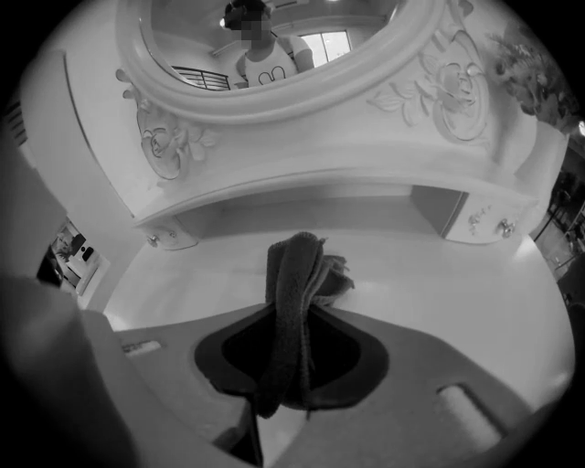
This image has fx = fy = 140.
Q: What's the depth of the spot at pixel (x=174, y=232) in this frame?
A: Approx. 20cm
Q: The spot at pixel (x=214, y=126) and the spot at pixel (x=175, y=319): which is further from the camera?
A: The spot at pixel (x=214, y=126)
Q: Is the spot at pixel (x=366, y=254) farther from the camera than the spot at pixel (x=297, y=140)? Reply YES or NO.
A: NO
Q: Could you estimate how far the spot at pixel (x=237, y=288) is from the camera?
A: Approx. 15cm
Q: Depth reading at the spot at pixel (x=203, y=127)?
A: Approx. 17cm
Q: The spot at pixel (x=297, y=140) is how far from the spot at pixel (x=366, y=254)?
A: Approx. 18cm
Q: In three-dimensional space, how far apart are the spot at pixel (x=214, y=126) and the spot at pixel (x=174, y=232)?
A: Approx. 19cm
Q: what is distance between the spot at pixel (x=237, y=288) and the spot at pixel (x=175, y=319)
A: Approx. 10cm
